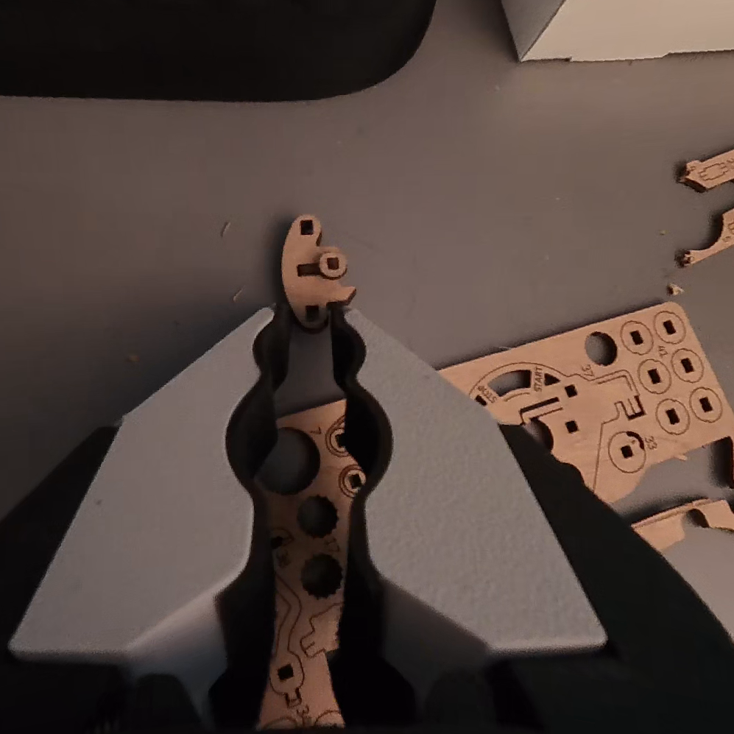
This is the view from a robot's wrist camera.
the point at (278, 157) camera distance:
0.165 meters.
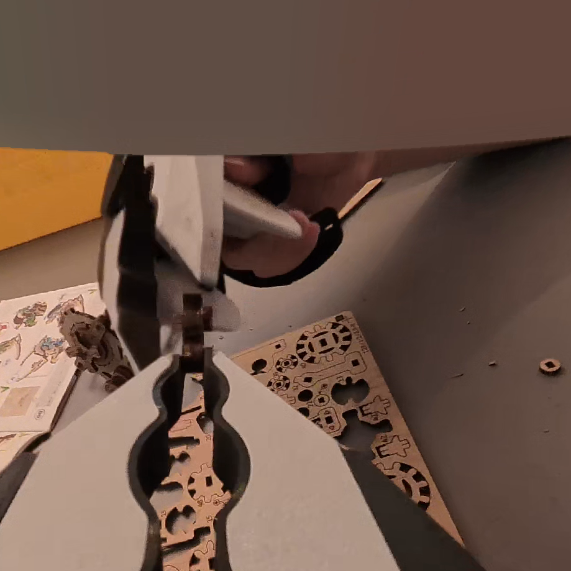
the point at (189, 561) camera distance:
0.198 meters.
